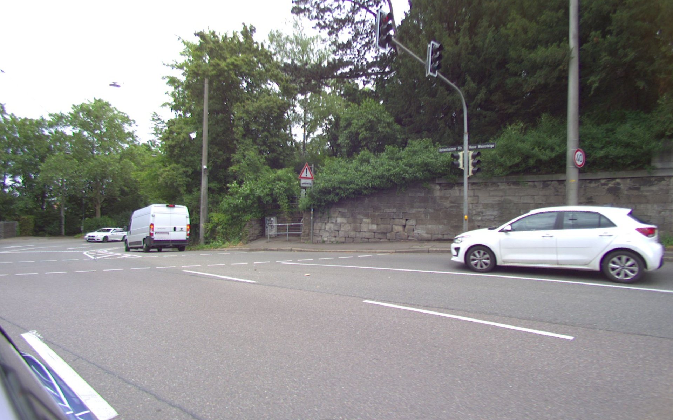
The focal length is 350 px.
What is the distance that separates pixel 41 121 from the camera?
42548 millimetres

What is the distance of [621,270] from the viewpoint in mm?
6611

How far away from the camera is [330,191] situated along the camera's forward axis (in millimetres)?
15536

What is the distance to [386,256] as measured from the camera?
12126 mm

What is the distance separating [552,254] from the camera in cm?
725

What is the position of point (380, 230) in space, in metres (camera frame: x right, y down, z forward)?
(2.04, 0.88, 14.58)

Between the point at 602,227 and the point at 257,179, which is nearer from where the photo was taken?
the point at 602,227

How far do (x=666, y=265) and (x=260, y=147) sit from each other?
65.2ft

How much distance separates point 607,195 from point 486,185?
3708mm

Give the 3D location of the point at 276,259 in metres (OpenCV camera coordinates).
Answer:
(-1.97, 1.78, 12.61)

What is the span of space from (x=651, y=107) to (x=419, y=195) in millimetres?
8520

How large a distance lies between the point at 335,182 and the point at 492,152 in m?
6.25

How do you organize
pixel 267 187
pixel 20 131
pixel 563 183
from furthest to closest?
pixel 20 131 → pixel 267 187 → pixel 563 183

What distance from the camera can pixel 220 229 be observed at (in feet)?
66.4

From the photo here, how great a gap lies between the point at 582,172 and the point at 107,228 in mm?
47929

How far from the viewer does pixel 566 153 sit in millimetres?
12203

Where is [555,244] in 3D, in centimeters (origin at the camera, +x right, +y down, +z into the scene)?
(462, 71, 721)

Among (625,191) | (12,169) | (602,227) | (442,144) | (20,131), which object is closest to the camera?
(602,227)

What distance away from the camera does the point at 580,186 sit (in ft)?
37.8

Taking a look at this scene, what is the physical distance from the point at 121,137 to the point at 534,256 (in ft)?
177

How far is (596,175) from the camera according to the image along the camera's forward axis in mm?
11659

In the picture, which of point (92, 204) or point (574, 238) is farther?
point (92, 204)

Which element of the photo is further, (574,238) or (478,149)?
(478,149)
